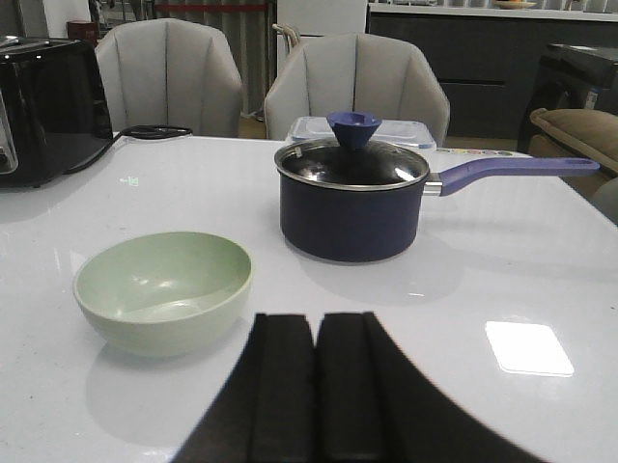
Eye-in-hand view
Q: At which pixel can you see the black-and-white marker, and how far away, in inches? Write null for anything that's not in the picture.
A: null
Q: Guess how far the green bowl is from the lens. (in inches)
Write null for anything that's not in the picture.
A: Approximately 18.1 inches.
